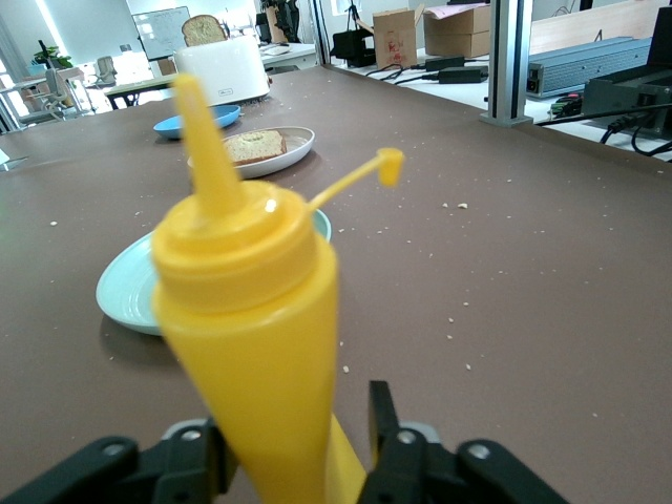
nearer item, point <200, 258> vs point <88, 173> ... Point <200, 258>
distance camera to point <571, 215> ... 35.5 centimeters
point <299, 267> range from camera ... 8.4 centimeters
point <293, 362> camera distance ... 9.1 centimeters
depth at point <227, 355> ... 8.5 centimeters
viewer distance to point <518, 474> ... 9.8 centimeters
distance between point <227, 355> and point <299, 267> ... 2.4 centimeters
